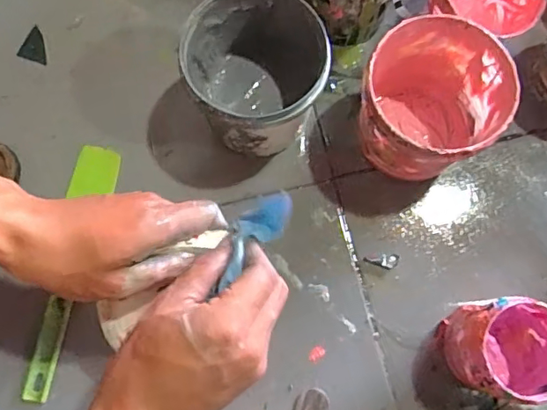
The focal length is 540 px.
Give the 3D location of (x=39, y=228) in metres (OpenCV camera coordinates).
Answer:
(-0.139, 0.014, 0.326)

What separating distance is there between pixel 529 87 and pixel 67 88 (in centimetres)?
49.4

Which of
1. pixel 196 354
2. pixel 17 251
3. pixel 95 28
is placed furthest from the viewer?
pixel 95 28

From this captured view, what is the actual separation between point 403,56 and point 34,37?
0.392 meters

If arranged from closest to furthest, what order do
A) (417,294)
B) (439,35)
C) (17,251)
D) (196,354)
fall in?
(196,354) → (17,251) → (439,35) → (417,294)

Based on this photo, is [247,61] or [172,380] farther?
[247,61]

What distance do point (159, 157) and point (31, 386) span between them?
244 mm

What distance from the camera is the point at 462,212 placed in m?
0.549

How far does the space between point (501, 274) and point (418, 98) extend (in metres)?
0.196

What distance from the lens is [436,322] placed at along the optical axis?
0.518 m

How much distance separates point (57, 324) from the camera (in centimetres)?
51.1

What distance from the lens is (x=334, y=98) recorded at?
56.8 centimetres

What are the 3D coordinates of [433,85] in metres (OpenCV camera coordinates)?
(0.163, -0.121, 0.539)

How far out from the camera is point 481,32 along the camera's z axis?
0.456 meters

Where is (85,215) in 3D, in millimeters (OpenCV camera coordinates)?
(-117, 6, 339)

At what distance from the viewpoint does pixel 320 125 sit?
563mm

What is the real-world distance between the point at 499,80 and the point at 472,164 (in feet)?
0.348

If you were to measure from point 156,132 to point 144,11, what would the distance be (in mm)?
145

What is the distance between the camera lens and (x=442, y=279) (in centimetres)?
53.2

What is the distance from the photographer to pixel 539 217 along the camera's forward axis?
544mm

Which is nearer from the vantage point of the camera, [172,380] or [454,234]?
[172,380]

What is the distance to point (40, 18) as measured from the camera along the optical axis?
0.587m

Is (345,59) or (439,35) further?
(345,59)
